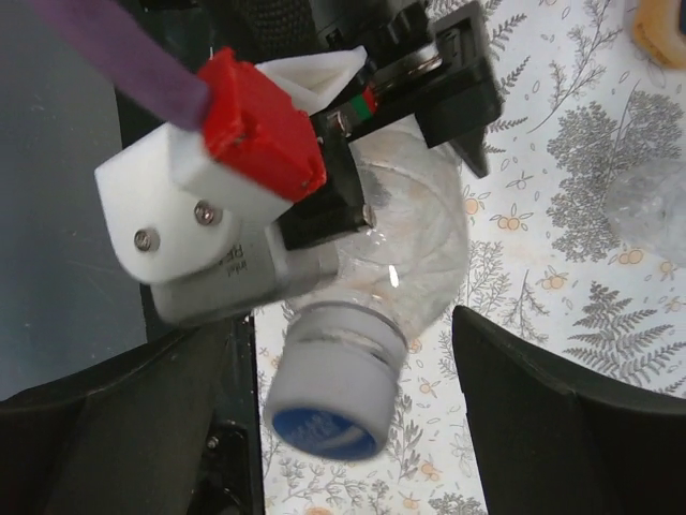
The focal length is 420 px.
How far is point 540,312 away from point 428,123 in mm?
286

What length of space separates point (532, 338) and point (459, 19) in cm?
29.7

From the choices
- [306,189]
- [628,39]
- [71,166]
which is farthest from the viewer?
[71,166]

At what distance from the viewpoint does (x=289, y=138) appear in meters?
0.063

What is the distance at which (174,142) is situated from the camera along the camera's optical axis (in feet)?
0.201

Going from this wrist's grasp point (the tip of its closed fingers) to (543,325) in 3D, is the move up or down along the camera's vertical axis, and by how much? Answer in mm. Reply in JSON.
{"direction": "down", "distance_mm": 35}

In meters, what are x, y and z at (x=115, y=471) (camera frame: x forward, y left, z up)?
(0.076, 0.042, -0.038)

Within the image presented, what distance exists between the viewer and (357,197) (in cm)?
8.5

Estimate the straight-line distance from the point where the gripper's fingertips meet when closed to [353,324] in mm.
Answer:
50

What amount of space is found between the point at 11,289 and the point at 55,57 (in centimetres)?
26.0

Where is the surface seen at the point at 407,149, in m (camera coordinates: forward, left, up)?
(0.119, -0.018, 0.032)

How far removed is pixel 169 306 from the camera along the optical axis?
100 millimetres

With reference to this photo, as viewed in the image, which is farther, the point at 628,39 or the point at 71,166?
the point at 71,166

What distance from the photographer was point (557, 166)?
0.324m

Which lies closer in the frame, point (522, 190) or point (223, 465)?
point (522, 190)

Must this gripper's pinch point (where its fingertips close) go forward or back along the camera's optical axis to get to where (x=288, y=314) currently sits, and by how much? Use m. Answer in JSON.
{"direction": "forward", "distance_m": 0.254}

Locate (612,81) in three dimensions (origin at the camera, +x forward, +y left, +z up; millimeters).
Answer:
(302, -196, 131)

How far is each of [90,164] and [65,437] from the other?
0.423m

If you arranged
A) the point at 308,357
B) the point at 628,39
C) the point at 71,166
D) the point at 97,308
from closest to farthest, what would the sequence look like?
1. the point at 308,357
2. the point at 628,39
3. the point at 71,166
4. the point at 97,308

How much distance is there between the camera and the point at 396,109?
0.389ft

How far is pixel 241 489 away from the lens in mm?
464

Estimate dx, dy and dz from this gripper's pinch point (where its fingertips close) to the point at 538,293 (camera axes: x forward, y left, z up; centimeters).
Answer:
(20.1, -16.4, -0.7)

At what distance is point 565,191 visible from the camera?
1.072 feet

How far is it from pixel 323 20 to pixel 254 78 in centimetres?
7.3

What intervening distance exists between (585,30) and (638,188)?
122 mm

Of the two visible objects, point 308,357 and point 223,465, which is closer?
point 308,357

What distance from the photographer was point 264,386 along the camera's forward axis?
0.430 m
